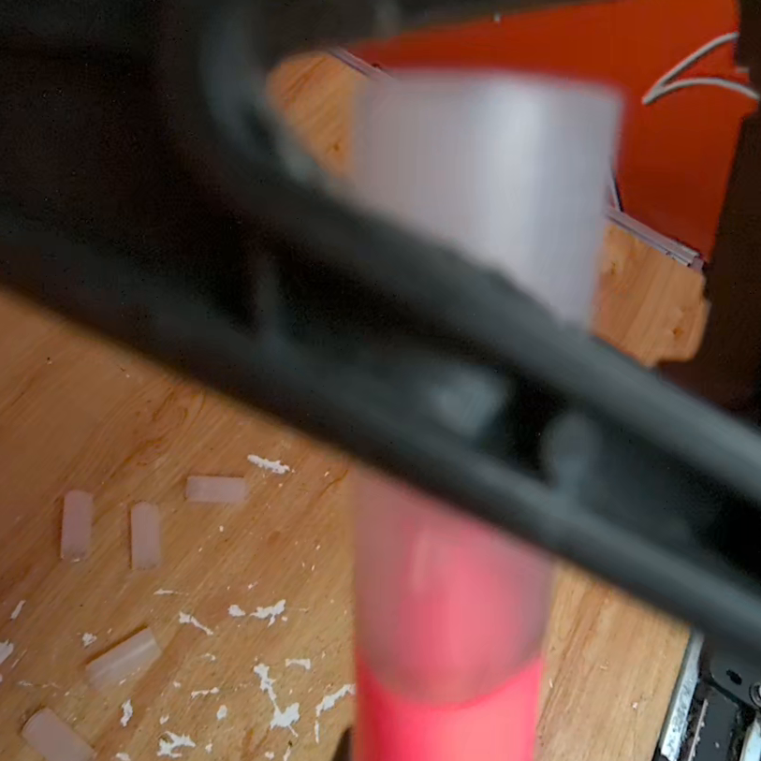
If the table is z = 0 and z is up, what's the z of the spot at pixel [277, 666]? 0.0cm
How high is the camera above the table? 39.8cm
